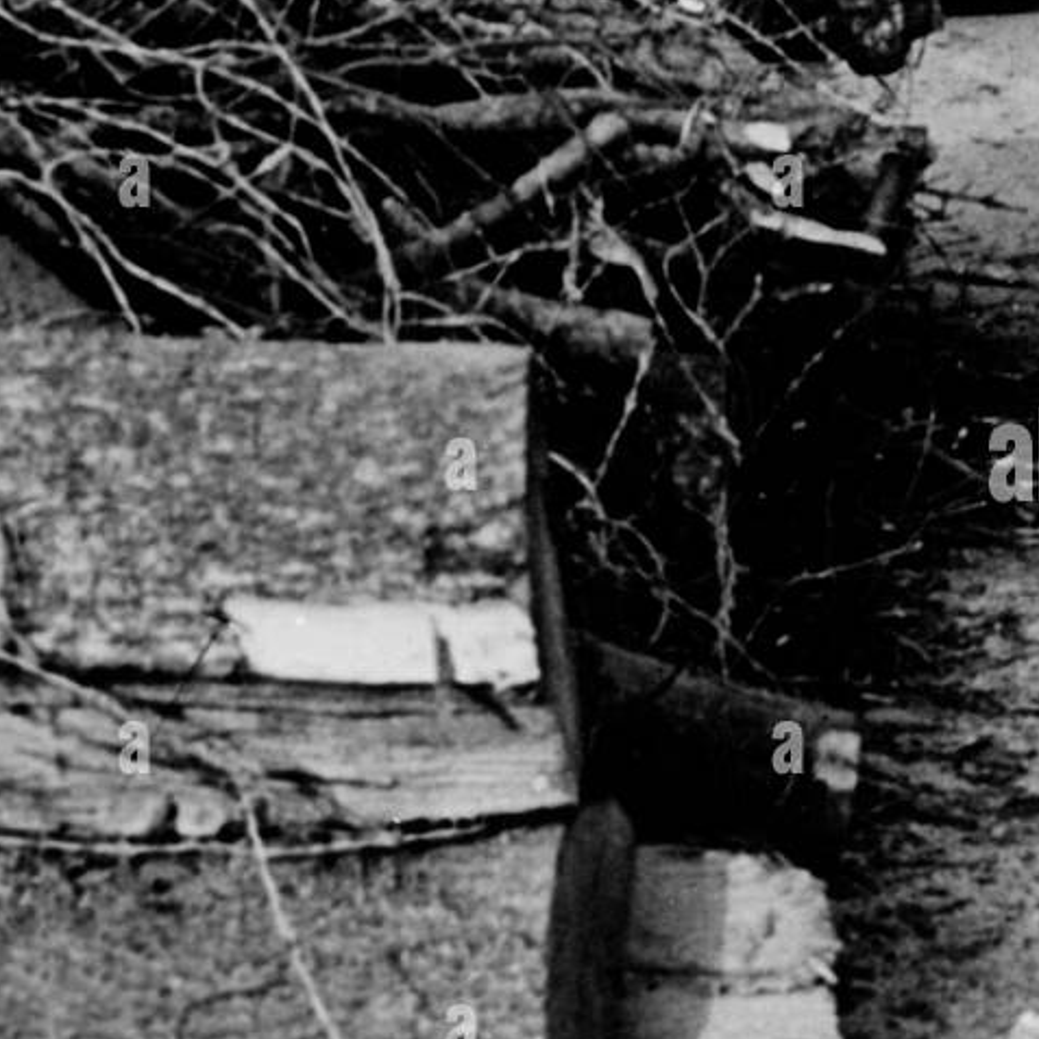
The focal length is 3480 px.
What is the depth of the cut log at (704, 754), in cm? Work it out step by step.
Opposite edges: (584, 724), (856, 802)
Physical size ≈ 33.6 cm
Size in the image = √((856 − 584)² + (802 − 724)²) = 283 px
Distance from the camera = focal length × physical size ÷ size in the image = 3480 × 33.6 ÷ 283 = 413.2 cm
